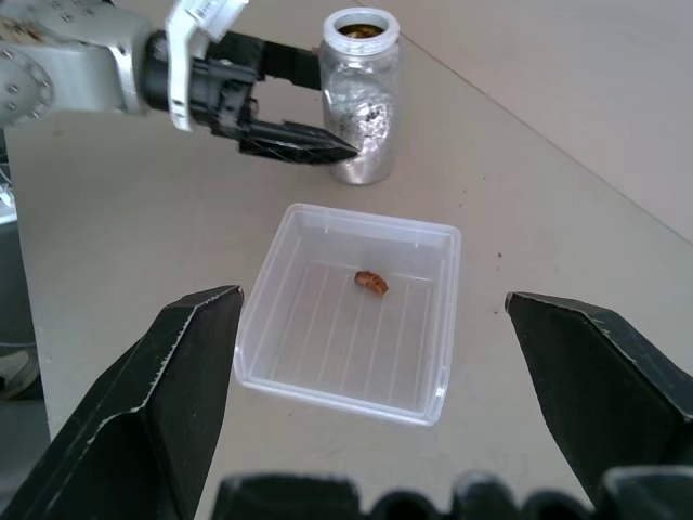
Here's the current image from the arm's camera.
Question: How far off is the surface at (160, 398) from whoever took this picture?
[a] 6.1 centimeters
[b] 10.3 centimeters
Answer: a

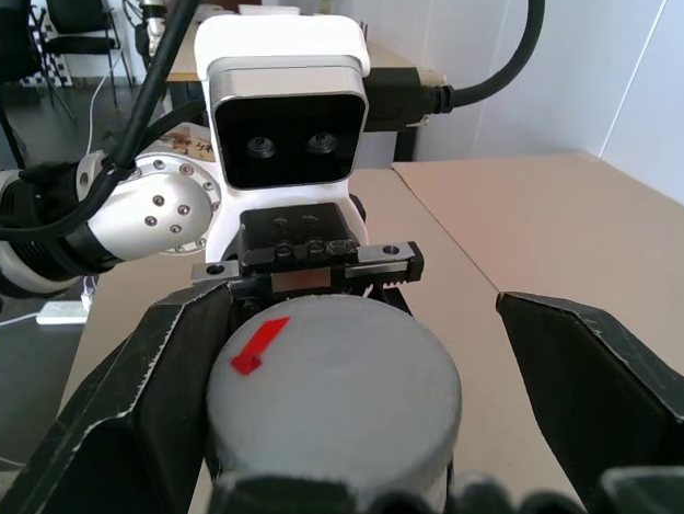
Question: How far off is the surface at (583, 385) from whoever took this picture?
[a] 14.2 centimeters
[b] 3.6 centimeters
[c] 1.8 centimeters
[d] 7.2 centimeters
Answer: d

